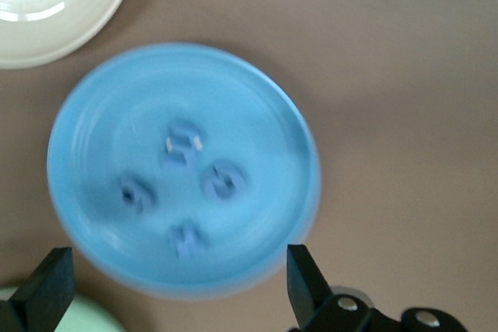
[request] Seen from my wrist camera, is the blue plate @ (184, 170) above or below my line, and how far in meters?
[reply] up: 0.006
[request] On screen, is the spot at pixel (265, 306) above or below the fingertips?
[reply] below
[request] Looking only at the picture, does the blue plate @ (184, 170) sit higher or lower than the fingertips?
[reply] higher
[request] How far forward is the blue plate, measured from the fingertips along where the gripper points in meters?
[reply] 0.124
